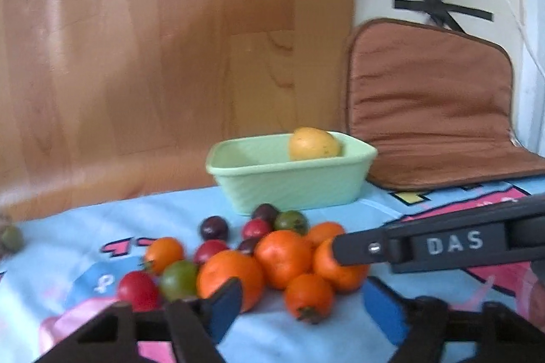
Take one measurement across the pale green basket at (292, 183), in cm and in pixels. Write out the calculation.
Real span ≈ 15.4 cm
Opposite edges: (214, 179), (372, 164)
Span in pixels = √((372 - 214)² + (179 - 164)²) = 159 px
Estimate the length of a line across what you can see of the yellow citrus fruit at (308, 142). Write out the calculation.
Real span ≈ 6.4 cm
Opposite edges: (288, 145), (338, 140)
Span in pixels = √((338 - 288)² + (145 - 140)²) = 50 px
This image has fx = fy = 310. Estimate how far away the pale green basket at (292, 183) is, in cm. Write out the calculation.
Distance from the camera = focal length · real span / span in pixels = 310 · 15.4 / 159 = 30.0 cm
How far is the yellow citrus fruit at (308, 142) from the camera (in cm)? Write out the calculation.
Distance from the camera = focal length · real span / span in pixels = 310 · 6.4 / 50 = 39.7 cm
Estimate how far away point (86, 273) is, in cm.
21.7
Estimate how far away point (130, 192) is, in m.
0.385
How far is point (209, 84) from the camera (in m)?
0.381
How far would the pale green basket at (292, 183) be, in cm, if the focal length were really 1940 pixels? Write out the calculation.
Distance from the camera = focal length · real span / span in pixels = 1940 · 15.4 / 159 = 187.9 cm
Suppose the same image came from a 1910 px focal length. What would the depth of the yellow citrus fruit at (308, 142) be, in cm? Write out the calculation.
Distance from the camera = focal length · real span / span in pixels = 1910 · 6.4 / 50 = 244.5 cm
